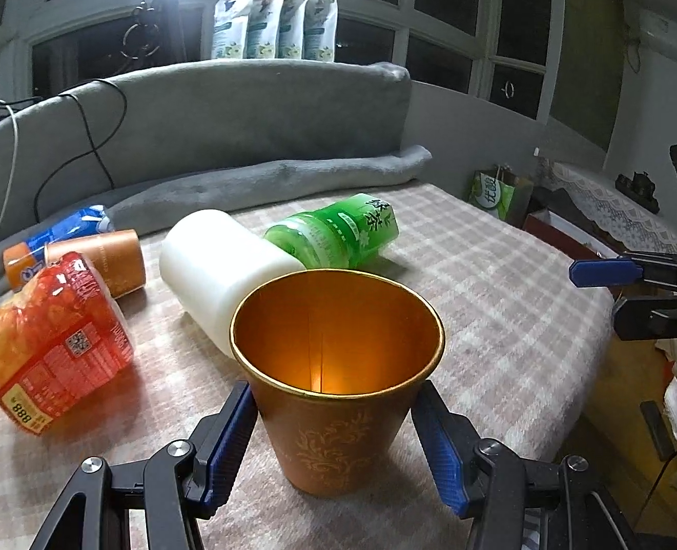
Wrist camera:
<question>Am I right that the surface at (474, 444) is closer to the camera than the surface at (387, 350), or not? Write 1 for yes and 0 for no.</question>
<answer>1</answer>
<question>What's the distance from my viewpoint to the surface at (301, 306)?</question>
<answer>13.0 cm</answer>
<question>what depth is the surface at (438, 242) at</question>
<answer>35.4 cm</answer>
